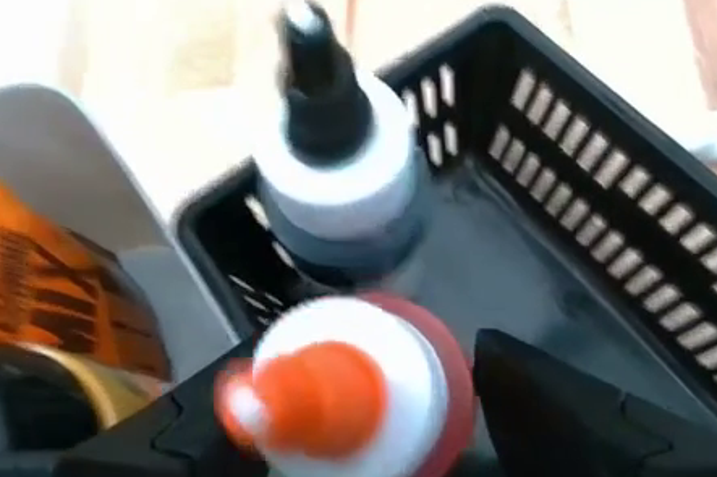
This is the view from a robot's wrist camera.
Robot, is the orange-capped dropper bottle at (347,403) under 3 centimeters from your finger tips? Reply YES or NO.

NO.

